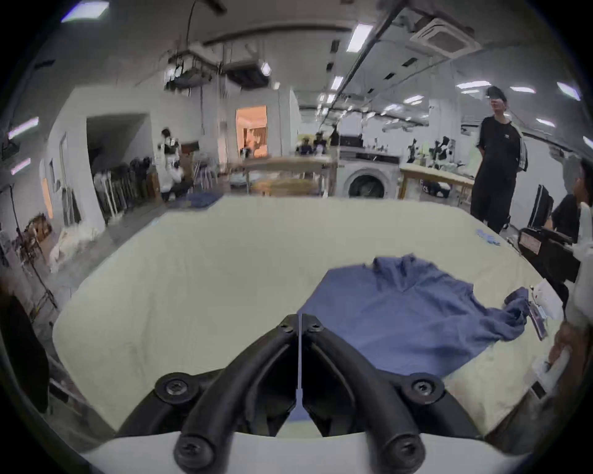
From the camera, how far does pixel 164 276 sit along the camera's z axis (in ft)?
1.239

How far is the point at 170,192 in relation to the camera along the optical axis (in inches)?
110.67

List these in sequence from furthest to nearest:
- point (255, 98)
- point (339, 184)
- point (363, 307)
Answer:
point (255, 98)
point (339, 184)
point (363, 307)

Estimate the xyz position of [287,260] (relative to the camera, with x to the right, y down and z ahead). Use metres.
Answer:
(-0.025, 0.061, 0.454)

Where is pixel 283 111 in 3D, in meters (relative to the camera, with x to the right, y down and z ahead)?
(-0.446, -4.302, 4.977)

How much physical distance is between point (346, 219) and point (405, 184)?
1.227 meters

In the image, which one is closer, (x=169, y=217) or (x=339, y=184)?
(x=169, y=217)

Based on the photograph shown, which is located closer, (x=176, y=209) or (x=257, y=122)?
(x=176, y=209)

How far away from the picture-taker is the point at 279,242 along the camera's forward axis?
1.757 feet

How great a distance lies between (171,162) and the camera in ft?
8.895

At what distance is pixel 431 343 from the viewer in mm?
224

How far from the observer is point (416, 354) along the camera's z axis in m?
0.213

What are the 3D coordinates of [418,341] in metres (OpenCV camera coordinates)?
(0.221, 0.190, 0.233)

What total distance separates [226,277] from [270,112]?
6.405 metres

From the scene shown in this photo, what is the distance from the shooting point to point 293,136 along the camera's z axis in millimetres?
5945

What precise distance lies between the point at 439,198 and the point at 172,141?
5.987 metres

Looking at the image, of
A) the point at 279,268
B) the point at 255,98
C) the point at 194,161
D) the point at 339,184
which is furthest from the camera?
the point at 255,98

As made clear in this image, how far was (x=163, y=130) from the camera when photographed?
2.347 m

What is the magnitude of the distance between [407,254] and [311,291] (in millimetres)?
336

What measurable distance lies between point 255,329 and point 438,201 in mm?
4508

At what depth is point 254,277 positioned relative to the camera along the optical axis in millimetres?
398

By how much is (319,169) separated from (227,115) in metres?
5.739

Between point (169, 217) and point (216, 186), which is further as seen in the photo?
point (216, 186)
